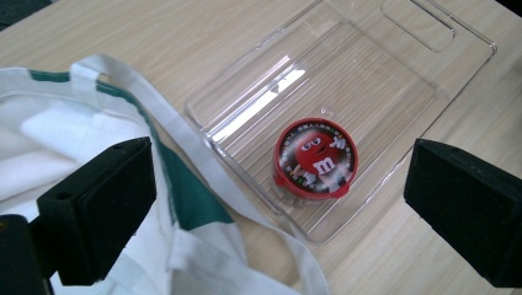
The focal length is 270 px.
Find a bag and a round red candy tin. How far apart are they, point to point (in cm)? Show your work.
Bag: at (69, 114), depth ≈ 24.9 cm
Round red candy tin: at (315, 153), depth ≈ 20.3 cm
Gap in the image plane ≈ 22.4 cm
Depth gap = 24.9 - 20.3 = 4.6 cm
Straight-line distance = √(gap in the image plane² + depth gap²) = √(22.4² + 4.6²) = 22.9 cm
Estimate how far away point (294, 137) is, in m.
0.209
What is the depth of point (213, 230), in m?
0.223
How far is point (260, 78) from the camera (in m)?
0.320
